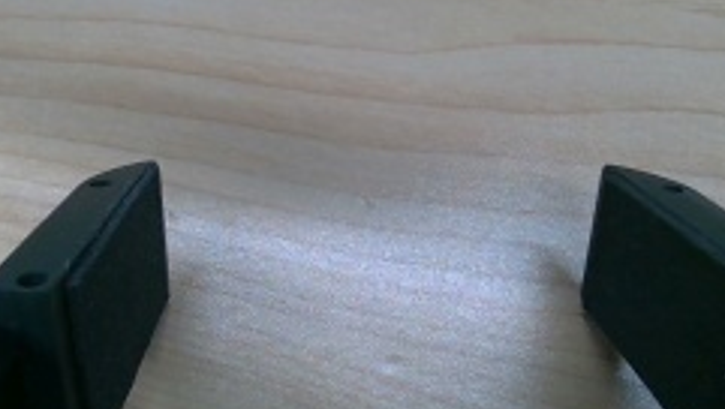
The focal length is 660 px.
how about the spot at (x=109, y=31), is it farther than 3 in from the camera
yes
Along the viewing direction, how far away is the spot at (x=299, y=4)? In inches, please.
5.2
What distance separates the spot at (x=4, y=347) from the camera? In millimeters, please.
63
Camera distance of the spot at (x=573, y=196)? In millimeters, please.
114
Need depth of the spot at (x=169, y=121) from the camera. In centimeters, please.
11.7
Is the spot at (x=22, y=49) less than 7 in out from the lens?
yes
